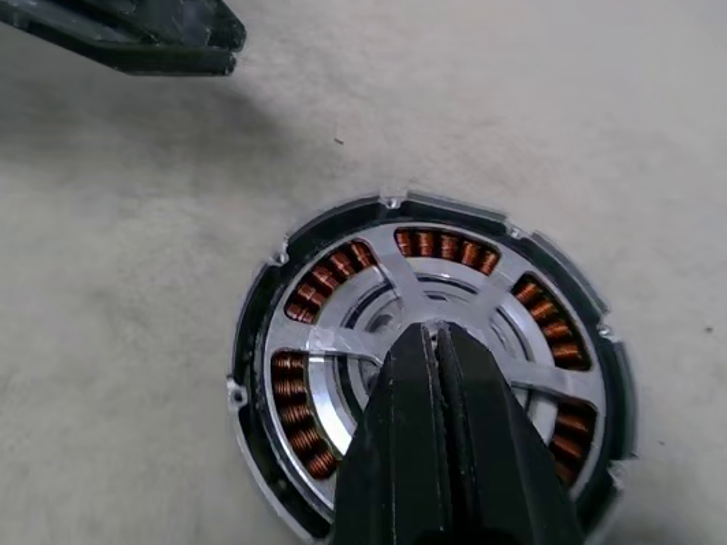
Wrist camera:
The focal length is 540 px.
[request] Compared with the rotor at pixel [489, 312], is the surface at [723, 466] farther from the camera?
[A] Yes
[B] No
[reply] [A] Yes
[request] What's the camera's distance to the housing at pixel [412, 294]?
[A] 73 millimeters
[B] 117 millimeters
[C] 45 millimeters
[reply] [B] 117 millimeters
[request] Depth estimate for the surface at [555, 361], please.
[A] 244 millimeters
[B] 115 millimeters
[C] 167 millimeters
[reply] [B] 115 millimeters
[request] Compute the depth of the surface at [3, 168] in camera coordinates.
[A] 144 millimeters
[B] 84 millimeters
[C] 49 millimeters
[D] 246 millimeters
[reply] [A] 144 millimeters
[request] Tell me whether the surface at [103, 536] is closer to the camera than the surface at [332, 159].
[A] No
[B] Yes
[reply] [B] Yes
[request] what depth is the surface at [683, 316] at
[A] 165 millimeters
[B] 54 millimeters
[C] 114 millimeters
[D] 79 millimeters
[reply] [A] 165 millimeters
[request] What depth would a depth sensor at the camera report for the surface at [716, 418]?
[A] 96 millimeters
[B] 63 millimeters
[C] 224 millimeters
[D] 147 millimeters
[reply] [D] 147 millimeters
